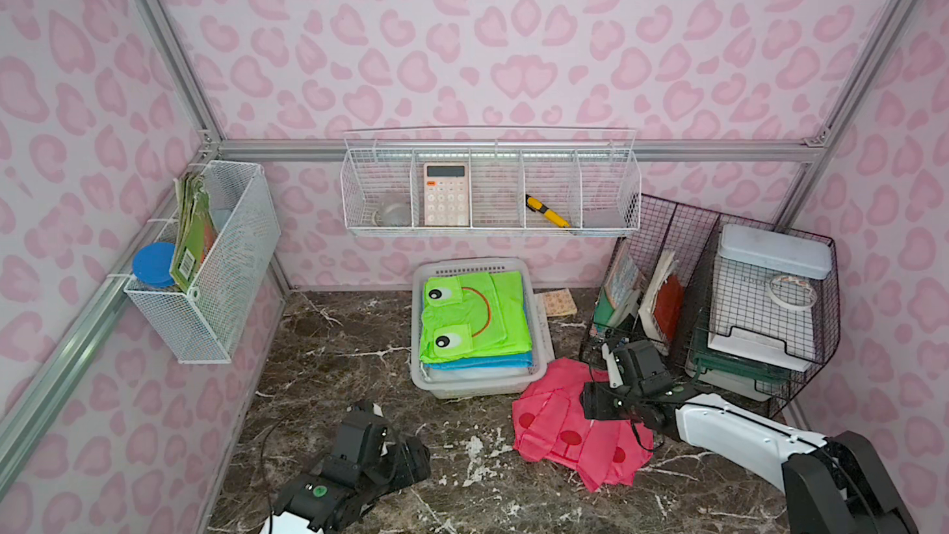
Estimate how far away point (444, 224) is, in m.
0.96
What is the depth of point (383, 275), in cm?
124.9
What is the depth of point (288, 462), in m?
0.94
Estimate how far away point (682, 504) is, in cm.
88.3
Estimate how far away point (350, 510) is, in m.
0.58
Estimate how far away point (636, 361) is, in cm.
73.2
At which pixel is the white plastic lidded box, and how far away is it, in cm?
(756, 306), 90.7 cm
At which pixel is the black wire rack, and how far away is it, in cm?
(756, 304), 91.4 cm
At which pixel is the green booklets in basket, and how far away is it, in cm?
(197, 227), 74.3 cm
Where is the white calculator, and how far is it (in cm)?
(446, 199), 95.9 cm
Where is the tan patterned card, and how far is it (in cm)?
(557, 303), 119.1 cm
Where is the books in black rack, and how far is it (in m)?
(661, 311), 1.076 m
